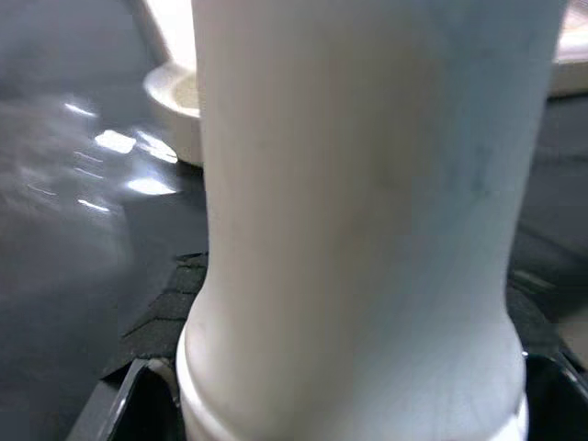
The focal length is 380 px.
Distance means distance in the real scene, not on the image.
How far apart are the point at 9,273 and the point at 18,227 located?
24 millimetres

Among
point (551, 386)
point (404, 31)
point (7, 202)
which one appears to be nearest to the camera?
point (404, 31)

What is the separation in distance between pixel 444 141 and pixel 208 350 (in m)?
0.05

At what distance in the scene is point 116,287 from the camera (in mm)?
142

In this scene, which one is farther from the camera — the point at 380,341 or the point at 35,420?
the point at 35,420

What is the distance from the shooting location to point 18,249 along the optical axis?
0.474 ft

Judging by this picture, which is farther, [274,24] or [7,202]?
[7,202]

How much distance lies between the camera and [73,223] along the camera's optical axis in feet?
0.52

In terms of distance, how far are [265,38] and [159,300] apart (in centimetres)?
5.2

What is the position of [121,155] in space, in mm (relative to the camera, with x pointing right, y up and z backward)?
(-94, 35, -199)

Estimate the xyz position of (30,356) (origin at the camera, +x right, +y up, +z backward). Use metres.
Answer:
(-0.085, -0.044, -0.119)

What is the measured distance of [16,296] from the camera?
0.13m

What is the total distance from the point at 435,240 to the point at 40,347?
13.1cm

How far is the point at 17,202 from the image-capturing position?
0.16 metres

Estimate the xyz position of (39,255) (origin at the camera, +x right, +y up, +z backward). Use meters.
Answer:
(-0.100, -0.014, -0.144)

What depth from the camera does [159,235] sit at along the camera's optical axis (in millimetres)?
165

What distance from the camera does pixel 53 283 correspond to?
137 millimetres

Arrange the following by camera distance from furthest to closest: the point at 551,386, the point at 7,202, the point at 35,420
1. the point at 7,202
2. the point at 35,420
3. the point at 551,386

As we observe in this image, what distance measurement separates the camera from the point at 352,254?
5.1 centimetres

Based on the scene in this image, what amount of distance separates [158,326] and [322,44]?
5.4 centimetres

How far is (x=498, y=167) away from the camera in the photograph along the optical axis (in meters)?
0.04

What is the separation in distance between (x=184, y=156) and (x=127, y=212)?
47 mm

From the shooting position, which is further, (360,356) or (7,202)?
(7,202)
